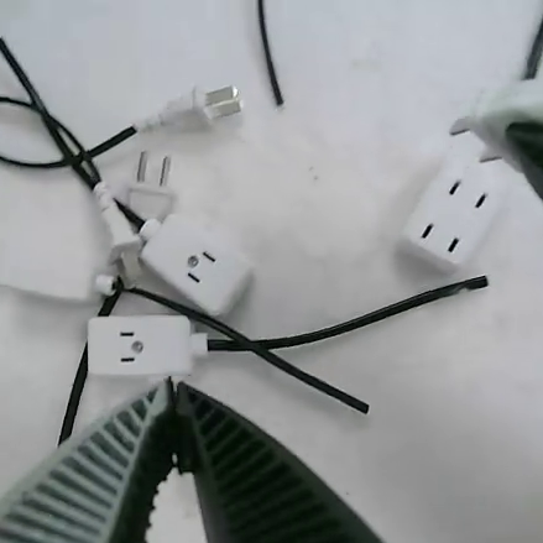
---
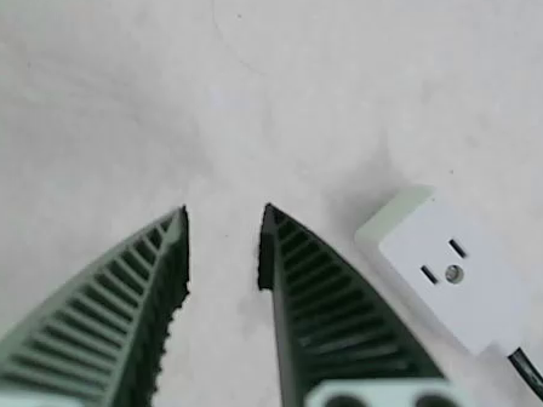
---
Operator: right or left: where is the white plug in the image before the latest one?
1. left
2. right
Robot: 1.
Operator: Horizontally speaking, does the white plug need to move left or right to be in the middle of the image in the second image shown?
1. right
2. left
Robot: 2.
